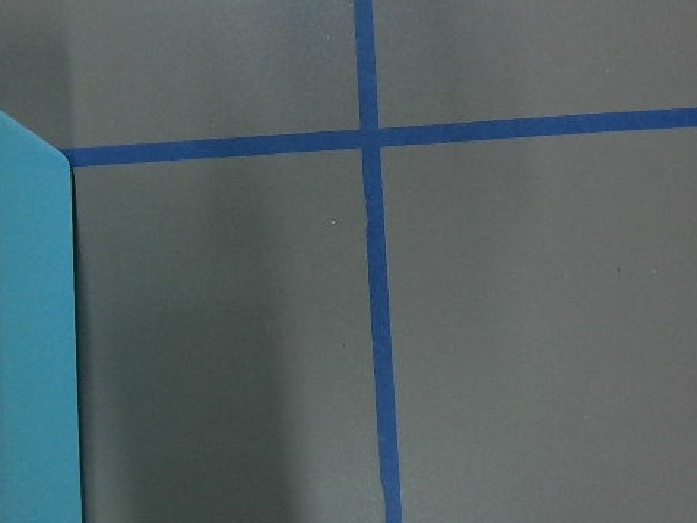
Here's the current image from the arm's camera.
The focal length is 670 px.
Question: how far away is the spot at pixel (417, 265) from the camera in this shot
Report lengths in millimeters.
Answer: 367 millimeters

Question: What's the camera's distance to the spot at pixel (462, 222) (millimeters)?
Answer: 367 millimeters

Question: the depth at the spot at pixel (344, 206) (millimeters)?
Answer: 369 millimeters

Question: How far off is the spot at pixel (196, 149) from the spot at pixel (482, 425) (millimeters)?
Answer: 217 millimeters

Question: what is distance of the spot at pixel (545, 89) to the camera
Report lengths in millimeters.
Answer: 368 millimeters

